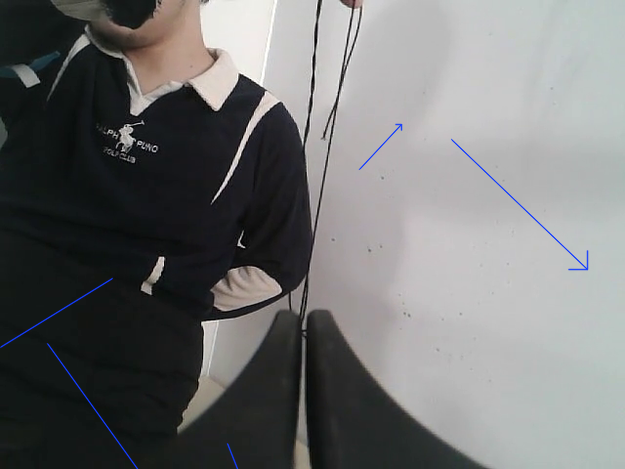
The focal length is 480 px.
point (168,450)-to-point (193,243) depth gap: 64.6cm
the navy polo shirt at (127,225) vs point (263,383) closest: point (263,383)
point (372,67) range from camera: 97.7cm
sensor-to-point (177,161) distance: 67.4cm
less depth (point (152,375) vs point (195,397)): point (152,375)
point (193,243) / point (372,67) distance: 52.5cm
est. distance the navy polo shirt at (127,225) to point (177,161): 10.9cm
